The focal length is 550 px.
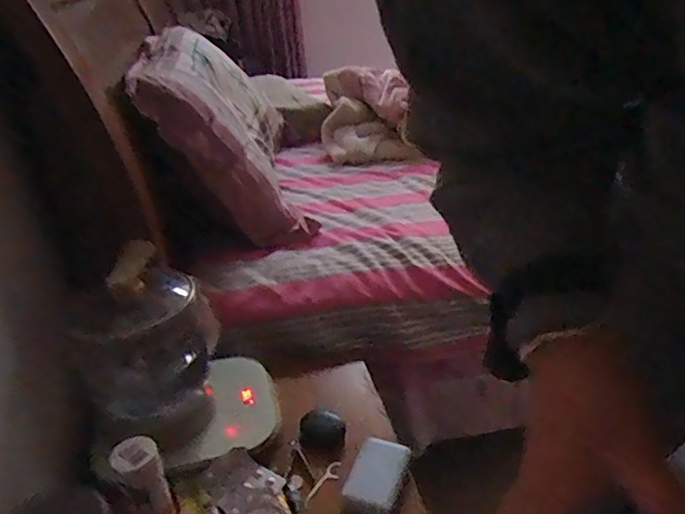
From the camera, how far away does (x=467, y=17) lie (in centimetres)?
33.3

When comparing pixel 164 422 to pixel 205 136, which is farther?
pixel 205 136

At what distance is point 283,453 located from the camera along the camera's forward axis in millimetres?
694

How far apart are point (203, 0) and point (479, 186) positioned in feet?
8.074

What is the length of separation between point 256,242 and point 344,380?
1.141 feet

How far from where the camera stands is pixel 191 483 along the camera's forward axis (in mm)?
637

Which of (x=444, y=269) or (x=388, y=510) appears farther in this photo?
(x=444, y=269)

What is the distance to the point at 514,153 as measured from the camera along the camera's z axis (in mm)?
364

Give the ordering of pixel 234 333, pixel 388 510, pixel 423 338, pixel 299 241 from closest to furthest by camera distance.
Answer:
pixel 388 510
pixel 234 333
pixel 423 338
pixel 299 241

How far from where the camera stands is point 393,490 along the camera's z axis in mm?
636

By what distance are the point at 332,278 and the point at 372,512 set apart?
40.9 cm

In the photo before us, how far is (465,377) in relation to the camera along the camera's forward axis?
0.982 m

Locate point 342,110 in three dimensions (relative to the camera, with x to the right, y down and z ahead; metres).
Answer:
(-0.001, -0.398, 1.486)

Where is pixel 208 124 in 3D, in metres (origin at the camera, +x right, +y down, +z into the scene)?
(-0.228, -0.225, 0.927)

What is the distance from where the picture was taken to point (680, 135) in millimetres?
342

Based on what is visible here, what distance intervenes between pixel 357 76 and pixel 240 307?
933 mm

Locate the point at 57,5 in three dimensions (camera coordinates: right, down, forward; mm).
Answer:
(-369, -326, 706)

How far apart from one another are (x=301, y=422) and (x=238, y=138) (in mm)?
544

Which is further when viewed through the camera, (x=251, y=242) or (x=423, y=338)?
(x=251, y=242)

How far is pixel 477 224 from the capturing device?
374 mm

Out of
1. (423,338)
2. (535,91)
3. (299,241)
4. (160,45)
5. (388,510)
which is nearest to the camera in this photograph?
(535,91)

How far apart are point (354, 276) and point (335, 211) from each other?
0.253m

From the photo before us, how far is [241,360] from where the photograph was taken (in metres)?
0.840
